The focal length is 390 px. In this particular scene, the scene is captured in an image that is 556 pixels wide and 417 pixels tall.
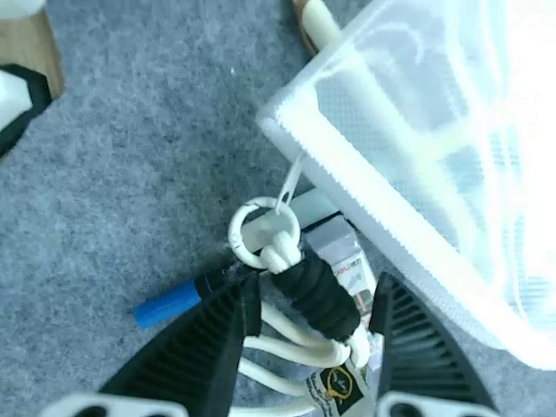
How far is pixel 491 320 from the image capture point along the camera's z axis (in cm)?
11.8

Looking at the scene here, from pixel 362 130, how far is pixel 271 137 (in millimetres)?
36

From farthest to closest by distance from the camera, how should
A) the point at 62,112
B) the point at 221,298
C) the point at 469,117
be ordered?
the point at 469,117 > the point at 62,112 > the point at 221,298

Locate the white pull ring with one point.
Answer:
[234,236]

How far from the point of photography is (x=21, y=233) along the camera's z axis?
5.61 inches

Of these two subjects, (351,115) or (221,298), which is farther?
(351,115)

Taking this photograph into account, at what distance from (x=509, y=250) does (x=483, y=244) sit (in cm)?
1.3

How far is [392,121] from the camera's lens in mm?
156

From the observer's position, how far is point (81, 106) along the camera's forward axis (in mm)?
140

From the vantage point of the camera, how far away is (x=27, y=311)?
146 mm

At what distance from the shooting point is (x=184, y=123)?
0.146m

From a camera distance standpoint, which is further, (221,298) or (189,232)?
(189,232)

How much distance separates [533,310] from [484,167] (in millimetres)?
71

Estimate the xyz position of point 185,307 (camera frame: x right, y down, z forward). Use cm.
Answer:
(-3.8, 3.7, 14.7)

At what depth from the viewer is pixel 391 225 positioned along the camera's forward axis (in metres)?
0.115

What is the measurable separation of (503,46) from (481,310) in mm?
110

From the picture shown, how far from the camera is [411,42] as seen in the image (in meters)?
0.154

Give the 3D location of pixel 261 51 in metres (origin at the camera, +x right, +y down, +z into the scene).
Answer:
(-0.010, -0.059, 0.146)
